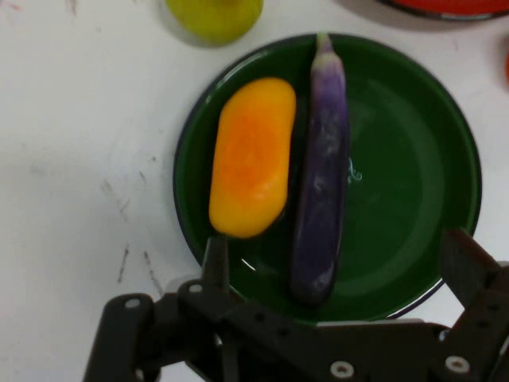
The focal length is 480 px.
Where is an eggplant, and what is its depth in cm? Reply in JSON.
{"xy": [322, 176], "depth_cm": 33.5}
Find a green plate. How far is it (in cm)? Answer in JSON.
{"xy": [413, 200], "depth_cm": 36.7}
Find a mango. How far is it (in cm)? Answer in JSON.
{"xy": [252, 156], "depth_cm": 33.4}
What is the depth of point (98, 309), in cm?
37.3
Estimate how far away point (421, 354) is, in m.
0.105
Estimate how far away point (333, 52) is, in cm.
35.3
